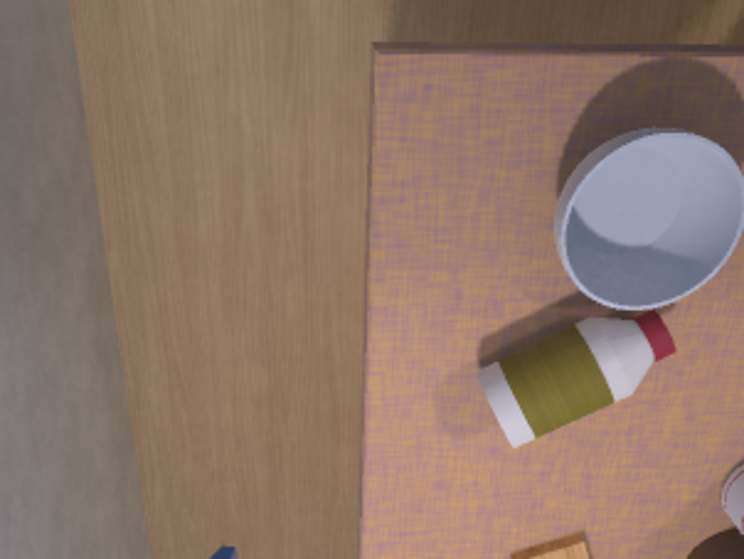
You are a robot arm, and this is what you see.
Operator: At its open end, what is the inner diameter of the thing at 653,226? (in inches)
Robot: Around 3.8 inches
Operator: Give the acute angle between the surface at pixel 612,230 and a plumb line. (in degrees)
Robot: Around 90°
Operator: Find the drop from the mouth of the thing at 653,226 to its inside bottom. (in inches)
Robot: Around 1.5 inches
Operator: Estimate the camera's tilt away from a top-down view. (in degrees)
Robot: Around 25°
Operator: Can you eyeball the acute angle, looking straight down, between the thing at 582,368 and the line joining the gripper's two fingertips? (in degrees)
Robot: Around 30°
